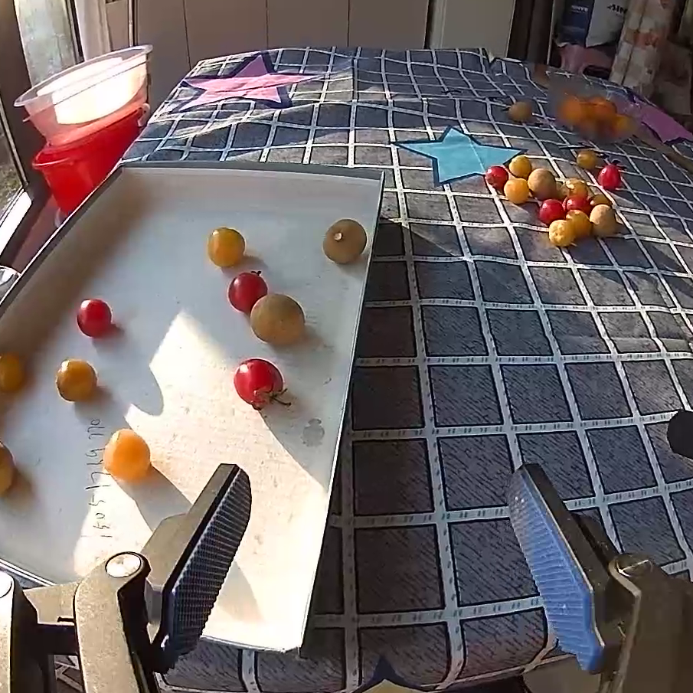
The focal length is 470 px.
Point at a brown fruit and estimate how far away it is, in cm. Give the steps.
Position in the image: (279, 320)
Endpoints: (250, 319), (304, 319)
Size in the image = 304 − 250 = 54 px
Actual size ≈ 2.7 cm
Distance from the camera = focal length × actual size / size in the image = 470 × 2.7 / 54 = 23.5 cm
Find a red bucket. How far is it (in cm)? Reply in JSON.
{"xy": [74, 168], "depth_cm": 95.7}
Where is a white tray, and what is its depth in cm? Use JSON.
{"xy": [129, 247], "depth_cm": 29.3}
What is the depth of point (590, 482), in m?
0.204
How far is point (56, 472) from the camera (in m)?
0.181
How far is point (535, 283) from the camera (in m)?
0.297
